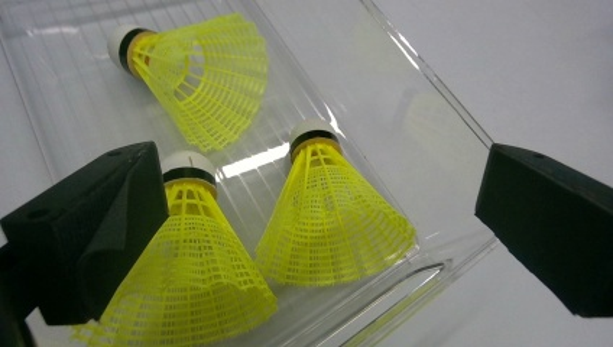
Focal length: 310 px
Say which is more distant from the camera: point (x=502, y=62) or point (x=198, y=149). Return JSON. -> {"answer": "point (x=502, y=62)"}
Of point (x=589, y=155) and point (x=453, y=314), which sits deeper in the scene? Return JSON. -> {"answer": "point (x=589, y=155)"}
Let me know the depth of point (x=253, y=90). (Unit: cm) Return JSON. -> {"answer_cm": 18.4}
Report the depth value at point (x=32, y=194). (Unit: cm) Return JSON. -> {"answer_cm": 14.8}
